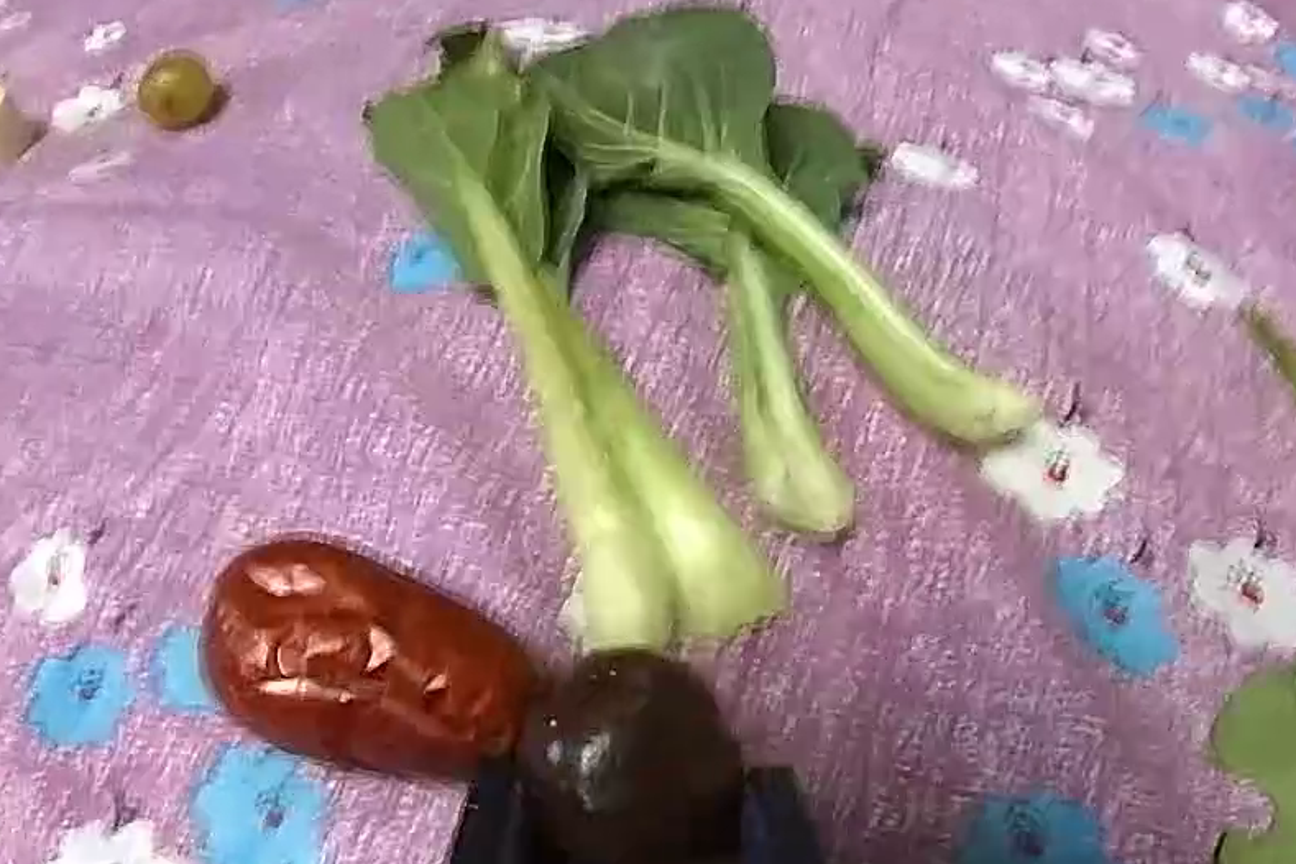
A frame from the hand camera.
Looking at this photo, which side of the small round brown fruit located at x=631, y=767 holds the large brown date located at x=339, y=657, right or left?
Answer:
left
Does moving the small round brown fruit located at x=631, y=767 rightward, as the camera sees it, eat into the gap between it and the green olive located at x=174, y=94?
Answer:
no
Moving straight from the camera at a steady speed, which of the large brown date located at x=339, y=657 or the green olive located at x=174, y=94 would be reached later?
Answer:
the green olive
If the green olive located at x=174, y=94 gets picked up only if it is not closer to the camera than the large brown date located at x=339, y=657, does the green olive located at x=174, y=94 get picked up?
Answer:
yes
